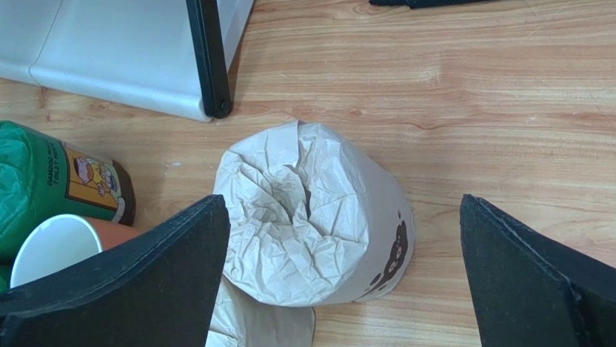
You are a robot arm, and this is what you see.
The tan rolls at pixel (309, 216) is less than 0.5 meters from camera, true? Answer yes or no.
Yes.
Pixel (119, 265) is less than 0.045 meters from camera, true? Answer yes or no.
No.
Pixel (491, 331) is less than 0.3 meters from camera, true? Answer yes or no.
Yes.
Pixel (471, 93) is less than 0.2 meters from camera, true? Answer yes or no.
No.
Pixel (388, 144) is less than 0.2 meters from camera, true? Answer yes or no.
No.
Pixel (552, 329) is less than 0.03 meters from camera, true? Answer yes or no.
No.
